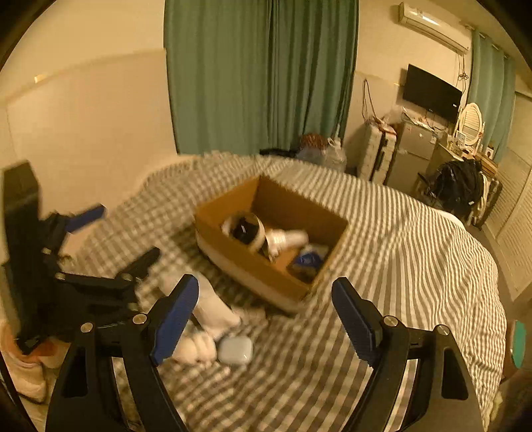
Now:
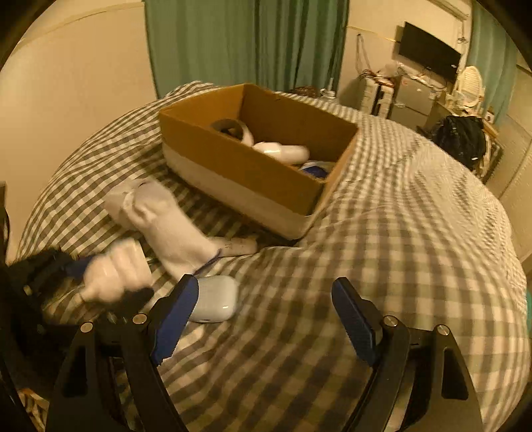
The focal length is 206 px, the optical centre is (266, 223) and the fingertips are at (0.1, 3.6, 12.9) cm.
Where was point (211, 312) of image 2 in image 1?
[235, 359]
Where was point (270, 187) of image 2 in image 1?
[275, 285]
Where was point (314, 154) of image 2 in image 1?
[312, 238]
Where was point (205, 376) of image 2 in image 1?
[233, 395]
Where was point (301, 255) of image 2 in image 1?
[294, 328]
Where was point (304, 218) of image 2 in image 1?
[297, 302]
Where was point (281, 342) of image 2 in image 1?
[280, 378]
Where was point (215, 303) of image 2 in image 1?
[237, 353]
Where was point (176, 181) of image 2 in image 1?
[206, 259]
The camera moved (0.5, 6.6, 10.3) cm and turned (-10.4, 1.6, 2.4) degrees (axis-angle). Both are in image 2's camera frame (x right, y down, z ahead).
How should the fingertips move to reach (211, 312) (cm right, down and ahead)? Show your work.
Match in image 1: (235, 359)
Lens distortion: significant, but it mostly cancels in the depth
Corrected for the turn = (235, 359) rotated by (10.4, -1.6, -2.4) degrees = (237, 312)
Shift in x = 237 - 211 = 26 px
Pixels from centre = 237 - 266 = -29 px
Depth = (focal length * move right - pixels from centre * move ahead) / shift = (206 * 0.5 - (-29) * 10.3) / 26 = (103 - (-298.7)) / 26 = 401.7 / 26 = 15.4 cm
Right of the camera ~ -4.6 cm
Down from the camera ~ 7.5 cm
From the fingertips = (right, down, depth) - fingertips = (-4.6, 7.5, 15.4) - (0.1, 3.6, 12.9) = (-4.7, 3.9, 2.5) cm
Would closing now pinch that exact spot? no
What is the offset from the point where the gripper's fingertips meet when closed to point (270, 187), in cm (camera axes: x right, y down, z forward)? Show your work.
Match in image 1: (275, 285)
Lens distortion: small
Corrected for the turn = (275, 285) rotated by (10.4, -1.6, -2.4) degrees = (271, 246)
Shift in y = 246 - 187 = 59 px
Pixels from centre = 246 - 223 = 23 px
Depth = (focal length * move down - pixels from centre * move ahead) / shift = (206 * 6.6 - 23 * 10.3) / 59 = (1359.6 - 236.9) / 59 = 1122.7 / 59 = 19.0 cm
Right of the camera = (x - centre x) * depth / focal length = (270 - 266) * 19.0 / 206 = 0.4 cm
Down from the camera = (y - centre y) * depth / focal length = (187 - 223) * 19.0 / 206 = -3.3 cm
From the fingertips = (right, down, depth) - fingertips = (0.4, -3.3, 19.0) - (0.1, 3.6, 12.9) = (0.3, -6.9, 6.1) cm
Would closing now pinch that exact spot? no
